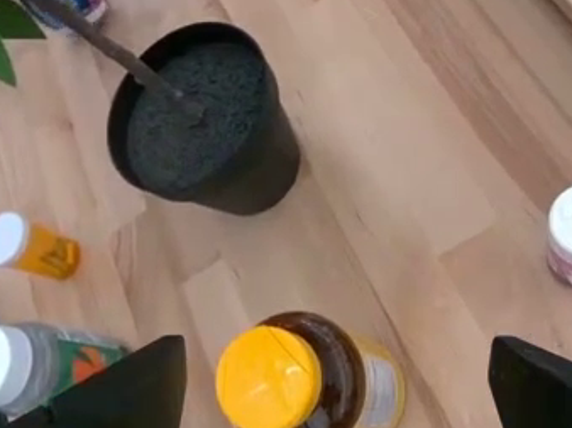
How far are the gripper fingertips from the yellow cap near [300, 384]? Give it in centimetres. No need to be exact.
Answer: about 13 centimetres
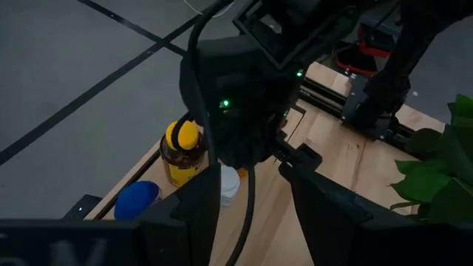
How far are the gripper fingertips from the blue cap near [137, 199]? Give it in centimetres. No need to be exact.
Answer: about 28 centimetres
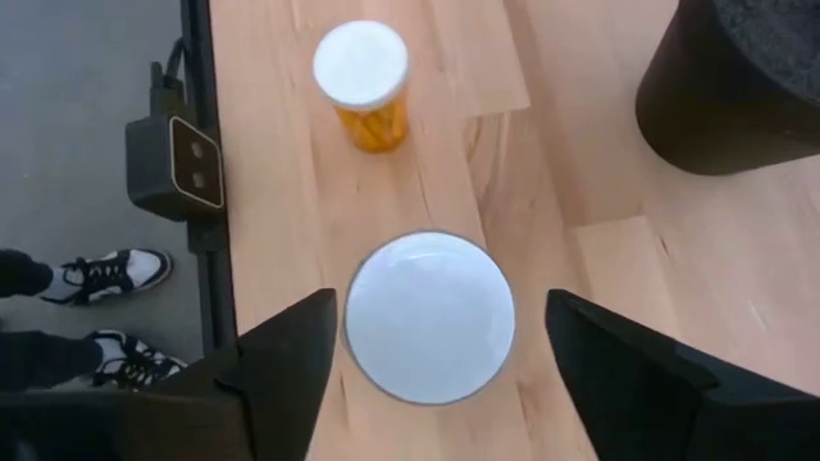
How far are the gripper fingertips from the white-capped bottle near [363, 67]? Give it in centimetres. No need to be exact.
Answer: about 13 centimetres
